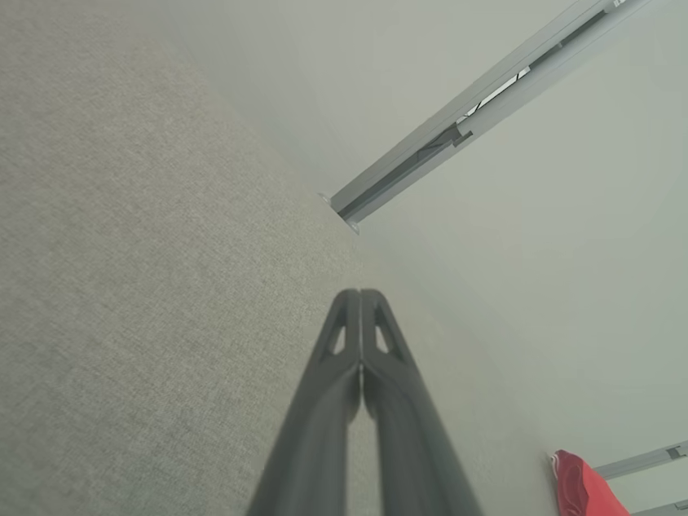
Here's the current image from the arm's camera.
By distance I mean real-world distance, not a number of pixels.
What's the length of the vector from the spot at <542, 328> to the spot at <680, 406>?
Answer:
About 417 millimeters
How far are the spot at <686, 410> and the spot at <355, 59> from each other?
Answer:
About 1053 millimeters
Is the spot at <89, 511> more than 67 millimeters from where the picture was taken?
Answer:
Yes
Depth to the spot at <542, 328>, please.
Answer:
About 821 millimeters
